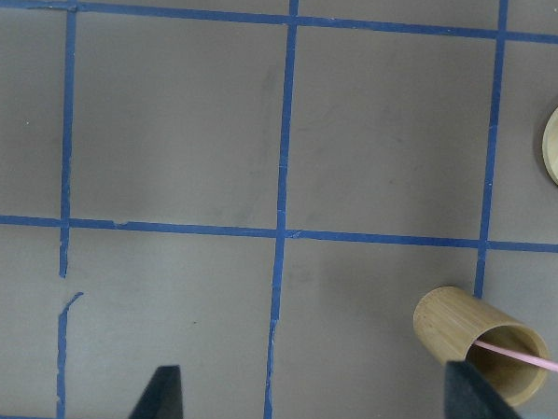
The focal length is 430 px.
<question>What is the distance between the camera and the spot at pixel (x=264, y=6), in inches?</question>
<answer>About 18.9 inches</answer>
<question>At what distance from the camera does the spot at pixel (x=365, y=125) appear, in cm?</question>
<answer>About 49.2 centimetres</answer>
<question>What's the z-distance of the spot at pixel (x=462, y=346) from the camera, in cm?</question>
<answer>About 39.1 centimetres</answer>
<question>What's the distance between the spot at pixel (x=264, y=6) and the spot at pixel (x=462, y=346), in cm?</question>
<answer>About 40.4 centimetres</answer>
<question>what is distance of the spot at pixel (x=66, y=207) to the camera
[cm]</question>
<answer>About 49.1 centimetres</answer>
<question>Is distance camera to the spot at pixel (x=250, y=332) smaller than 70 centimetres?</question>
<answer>Yes</answer>
